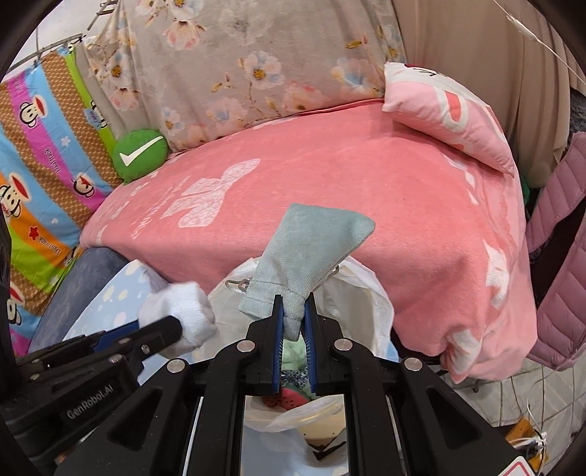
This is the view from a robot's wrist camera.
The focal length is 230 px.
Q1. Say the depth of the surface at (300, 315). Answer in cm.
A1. 11.9

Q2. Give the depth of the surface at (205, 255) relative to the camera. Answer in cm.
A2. 42.1

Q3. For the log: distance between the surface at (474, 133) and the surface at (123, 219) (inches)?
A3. 43.4

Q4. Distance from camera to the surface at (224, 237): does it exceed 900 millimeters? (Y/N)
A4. N

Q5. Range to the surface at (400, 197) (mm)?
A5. 324

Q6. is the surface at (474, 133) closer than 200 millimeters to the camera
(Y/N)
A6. N

